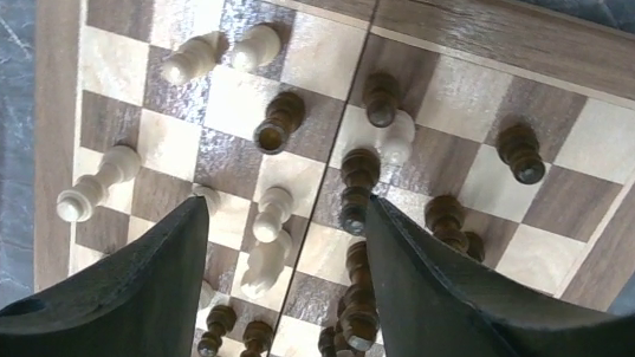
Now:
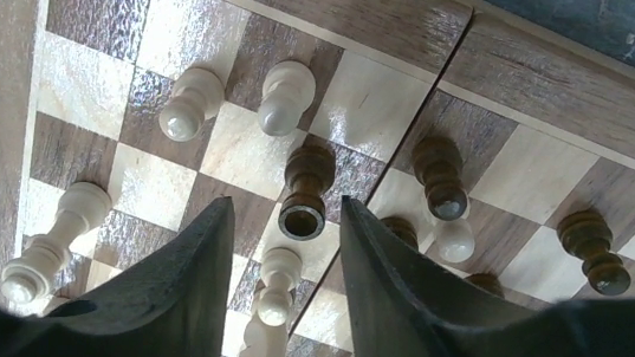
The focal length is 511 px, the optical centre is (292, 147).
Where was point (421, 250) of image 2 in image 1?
[387, 177]
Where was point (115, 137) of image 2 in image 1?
[140, 104]
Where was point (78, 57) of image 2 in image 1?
[109, 43]
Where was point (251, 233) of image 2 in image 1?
[247, 178]
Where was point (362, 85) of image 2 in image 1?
[314, 38]
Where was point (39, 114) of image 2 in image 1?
[84, 92]
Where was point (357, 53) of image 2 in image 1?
[306, 13]
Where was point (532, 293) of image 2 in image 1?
[491, 211]
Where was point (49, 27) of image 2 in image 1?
[88, 22]
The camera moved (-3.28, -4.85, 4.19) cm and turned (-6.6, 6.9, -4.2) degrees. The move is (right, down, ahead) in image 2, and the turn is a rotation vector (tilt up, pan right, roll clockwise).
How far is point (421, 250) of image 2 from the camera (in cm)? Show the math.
Match in image 1: (387, 177)
Lens distortion: small
With the camera's turn undone = (387, 177) rotated by (6.6, -6.9, 4.2) degrees = (324, 123)
Parallax in y = 123 − 250 = -127 px
Pixels from centre = 123 − 147 = -24 px
Depth = (focal length × move down − pixels from centre × move ahead) / parallax = (511 × (-4.85) − (-24) × 4.19) / (-127) = (-2478.35 − (-100.56)) / (-127) = -2377.79 / (-127) = 18.7 cm
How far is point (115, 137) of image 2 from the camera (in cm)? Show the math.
Match in image 1: (140, 104)
Lens distortion: small
With the camera's turn undone = (140, 104) rotated by (6.6, -6.9, 4.2) degrees = (73, 26)
Parallax in y = 26 − 137 = -111 px
Pixels from centre = 26 − 147 = -121 px
Depth = (focal length × move down − pixels from centre × move ahead) / parallax = (511 × (-4.85) − (-121) × 4.19) / (-111) = (-2478.35 − (-506.99)) / (-111) = -1971.36 / (-111) = 17.8 cm
